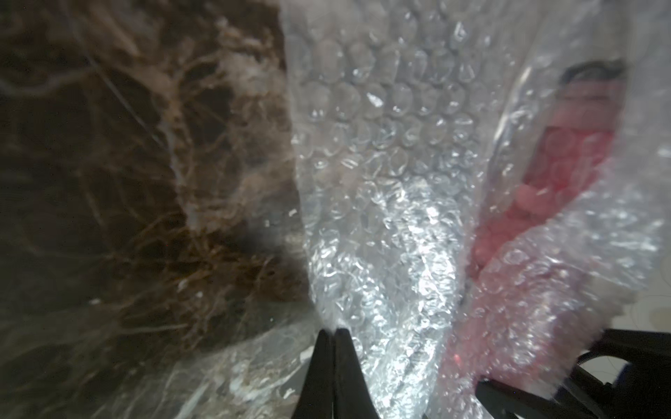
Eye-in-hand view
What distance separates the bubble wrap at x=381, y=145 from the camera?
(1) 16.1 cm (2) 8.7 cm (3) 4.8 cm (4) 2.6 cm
(2) 8.7 cm
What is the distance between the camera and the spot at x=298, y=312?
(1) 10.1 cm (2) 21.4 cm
(1) 10.1 cm
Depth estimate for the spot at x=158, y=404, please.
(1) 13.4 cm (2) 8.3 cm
(2) 8.3 cm
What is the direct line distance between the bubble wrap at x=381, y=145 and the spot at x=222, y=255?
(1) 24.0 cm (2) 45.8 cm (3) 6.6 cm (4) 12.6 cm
(3) 6.6 cm
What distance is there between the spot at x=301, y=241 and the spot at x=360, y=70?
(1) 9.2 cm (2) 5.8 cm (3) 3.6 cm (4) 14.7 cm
(2) 5.8 cm
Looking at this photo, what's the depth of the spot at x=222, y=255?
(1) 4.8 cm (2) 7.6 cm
(2) 7.6 cm
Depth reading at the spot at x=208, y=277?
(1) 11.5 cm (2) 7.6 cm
(2) 7.6 cm
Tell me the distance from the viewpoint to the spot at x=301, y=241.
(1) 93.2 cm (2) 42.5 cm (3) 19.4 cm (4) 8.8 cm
(4) 8.8 cm
